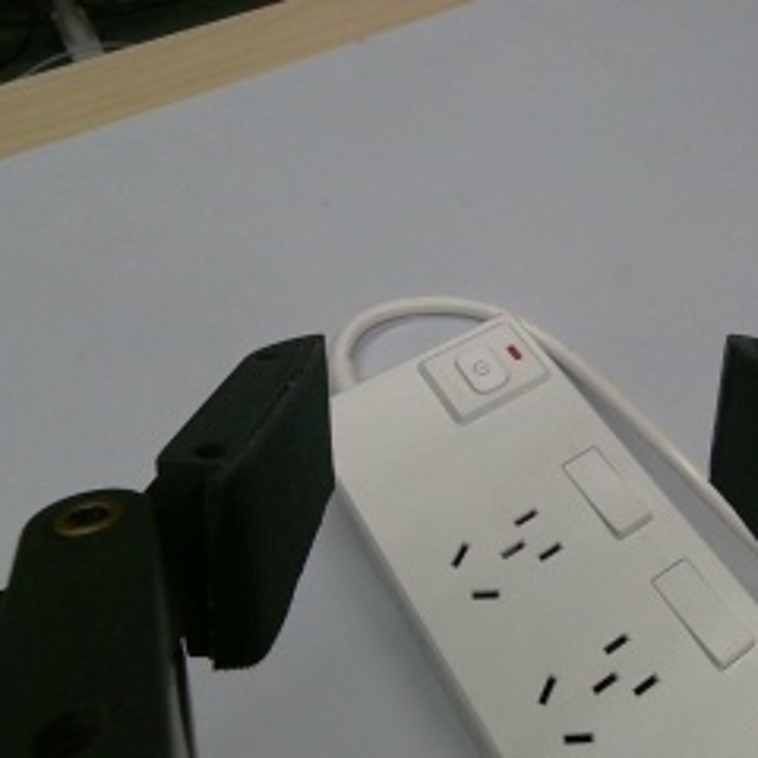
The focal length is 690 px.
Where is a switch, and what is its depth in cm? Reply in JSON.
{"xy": [718, 633], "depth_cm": 19.0}
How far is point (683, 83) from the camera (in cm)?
37.4
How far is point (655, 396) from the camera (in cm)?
26.1
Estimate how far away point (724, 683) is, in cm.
18.4
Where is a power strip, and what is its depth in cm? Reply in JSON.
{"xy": [607, 645], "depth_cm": 18.9}
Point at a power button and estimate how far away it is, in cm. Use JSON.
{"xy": [481, 371], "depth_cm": 23.6}
